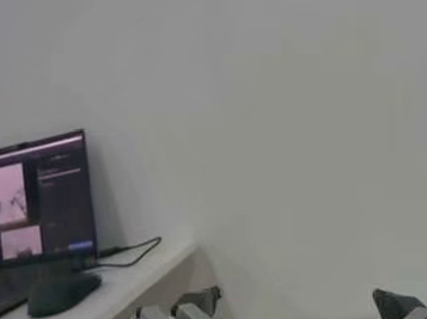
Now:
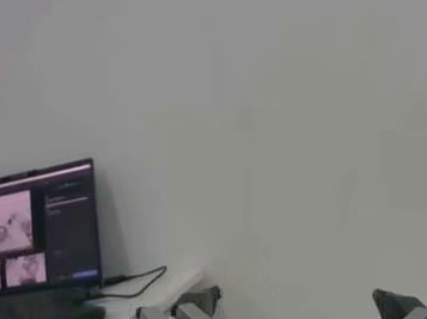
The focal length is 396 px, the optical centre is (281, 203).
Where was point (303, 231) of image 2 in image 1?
[296, 200]
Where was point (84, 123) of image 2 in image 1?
[74, 94]
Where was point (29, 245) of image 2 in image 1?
[23, 218]
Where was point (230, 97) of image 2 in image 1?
[221, 65]
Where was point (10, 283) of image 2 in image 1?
[6, 256]
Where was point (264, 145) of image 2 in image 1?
[257, 114]
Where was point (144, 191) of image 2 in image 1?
[137, 163]
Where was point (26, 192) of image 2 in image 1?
[18, 165]
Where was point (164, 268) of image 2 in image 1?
[159, 238]
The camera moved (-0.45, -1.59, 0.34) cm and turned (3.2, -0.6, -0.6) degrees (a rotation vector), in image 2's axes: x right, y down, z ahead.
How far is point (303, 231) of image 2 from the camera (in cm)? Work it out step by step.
In image 1: (296, 200)
Lens distortion: small
With the camera's turn undone = (296, 200) rotated by (-3.2, 0.6, 0.6) degrees = (300, 222)
Shift in y = 222 - 231 = -9 px, too small to triangulate
Depth by eye ≈ 73.1 cm
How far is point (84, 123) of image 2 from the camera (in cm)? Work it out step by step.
In image 1: (74, 94)
Lens distortion: small
With the camera's turn undone = (74, 94) rotated by (-3.2, 0.6, 0.6) degrees = (83, 116)
Shift in y = 116 - 123 = -7 px, too small to triangulate
Depth by eye ≈ 81.1 cm
